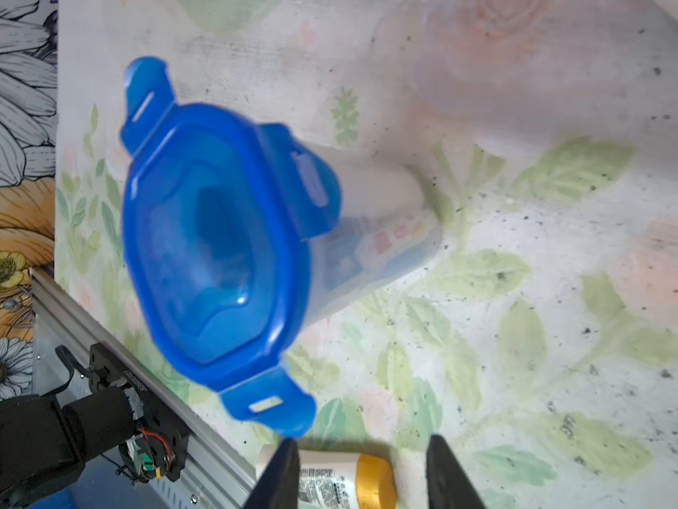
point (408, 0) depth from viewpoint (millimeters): 217
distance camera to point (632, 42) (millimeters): 161
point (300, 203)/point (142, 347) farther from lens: point (142, 347)
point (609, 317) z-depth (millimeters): 180
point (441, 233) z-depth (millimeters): 224
